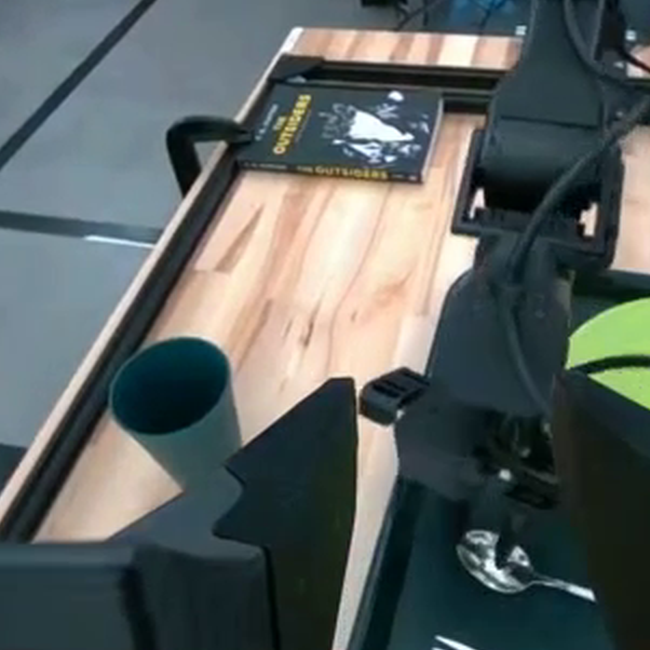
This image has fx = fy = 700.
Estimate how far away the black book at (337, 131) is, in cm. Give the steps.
Actual size: about 21.1 cm
Edges: (255, 126), (434, 137)
Apparent size = sqrt((434 - 255)^2 + (137 - 126)^2) = 179 px
Depth = focal length * actual size / apparent size = 700 * 21.1 / 179 = 82.5 cm
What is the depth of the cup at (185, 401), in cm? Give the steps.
Actual size: about 7.9 cm
Edges: (143, 444), (227, 360)
Apparent size = sqrt((227 - 143)^2 + (444 - 360)^2) = 119 px
Depth = focal length * actual size / apparent size = 700 * 7.9 / 119 = 46.5 cm
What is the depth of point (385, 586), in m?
0.458
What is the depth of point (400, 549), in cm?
47.8
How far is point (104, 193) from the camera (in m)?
2.138
